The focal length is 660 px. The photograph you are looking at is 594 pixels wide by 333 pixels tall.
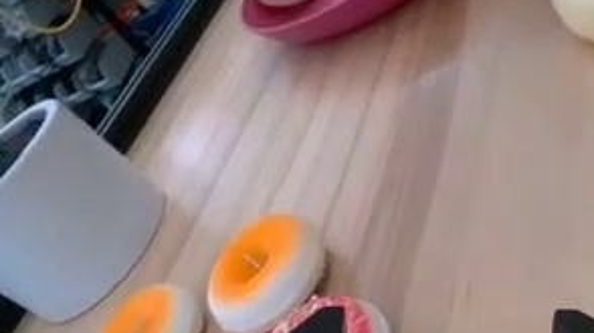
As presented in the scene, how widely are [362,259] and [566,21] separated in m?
0.11

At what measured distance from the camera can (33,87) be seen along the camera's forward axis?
3159mm

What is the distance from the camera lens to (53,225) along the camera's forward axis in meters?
0.33

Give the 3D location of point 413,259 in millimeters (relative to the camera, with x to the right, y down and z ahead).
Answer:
(39, 31, 215)

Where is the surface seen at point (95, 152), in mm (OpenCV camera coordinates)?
(-99, -6, 348)

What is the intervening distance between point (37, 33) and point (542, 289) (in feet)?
9.38

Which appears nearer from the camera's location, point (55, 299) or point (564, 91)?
point (564, 91)

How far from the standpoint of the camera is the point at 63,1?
9.094ft

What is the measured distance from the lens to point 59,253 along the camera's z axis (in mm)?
332

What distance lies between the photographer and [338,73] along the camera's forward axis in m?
0.35

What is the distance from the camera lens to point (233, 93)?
1.383 ft

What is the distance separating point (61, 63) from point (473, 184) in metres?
2.96

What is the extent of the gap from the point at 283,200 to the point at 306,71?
0.10 metres

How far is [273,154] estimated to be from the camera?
0.33m

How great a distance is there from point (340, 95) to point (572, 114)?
136 millimetres

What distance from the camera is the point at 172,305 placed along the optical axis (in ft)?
0.85

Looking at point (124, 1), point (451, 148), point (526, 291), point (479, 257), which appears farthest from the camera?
point (124, 1)

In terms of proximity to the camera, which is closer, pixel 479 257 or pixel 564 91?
pixel 479 257

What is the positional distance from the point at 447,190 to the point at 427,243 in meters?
0.02

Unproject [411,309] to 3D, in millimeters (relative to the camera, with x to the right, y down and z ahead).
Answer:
(36, 45, 199)

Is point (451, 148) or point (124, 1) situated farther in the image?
point (124, 1)

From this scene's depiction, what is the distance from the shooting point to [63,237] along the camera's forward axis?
1.082 feet

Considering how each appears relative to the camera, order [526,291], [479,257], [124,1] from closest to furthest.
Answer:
[526,291] → [479,257] → [124,1]
